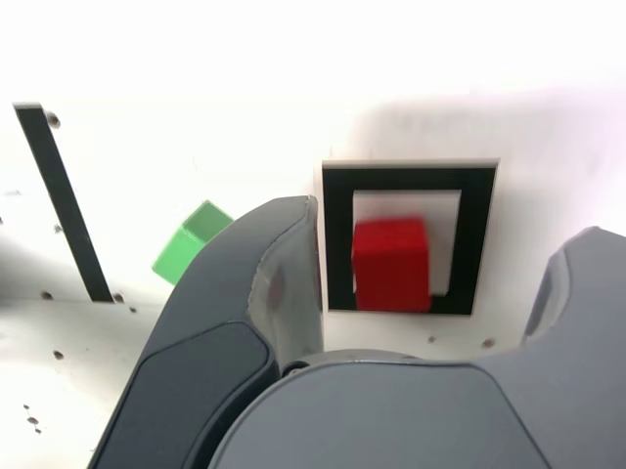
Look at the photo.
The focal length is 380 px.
Distance from the small matte red cube at column 389, row 248 to the green cube at column 207, row 220 in cm? Write numbers in words. -> Eleven centimetres
How wide is the small matte red cube at column 389, row 248 where the fingers would close on it in cm? Write numbers in words. -> Four centimetres
Give the depth of the small matte red cube at column 389, row 248 relative to the camera. Measure in cm. Write numbers in words. -> Twenty centimetres
